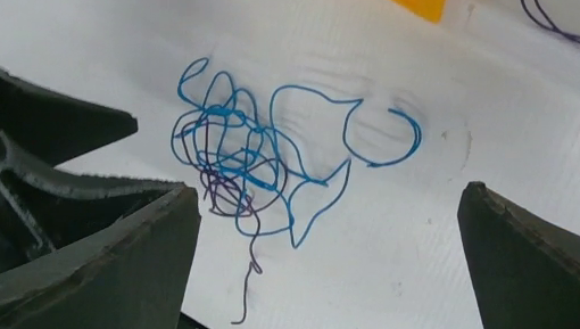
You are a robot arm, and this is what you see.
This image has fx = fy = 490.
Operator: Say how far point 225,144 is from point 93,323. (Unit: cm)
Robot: 31
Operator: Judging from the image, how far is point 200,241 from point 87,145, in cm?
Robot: 14
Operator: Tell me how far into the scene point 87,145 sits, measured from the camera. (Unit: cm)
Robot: 33
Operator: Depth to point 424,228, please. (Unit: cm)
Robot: 33
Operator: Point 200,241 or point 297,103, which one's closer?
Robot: point 297,103
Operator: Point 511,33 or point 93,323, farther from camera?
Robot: point 511,33
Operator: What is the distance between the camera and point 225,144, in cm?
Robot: 40
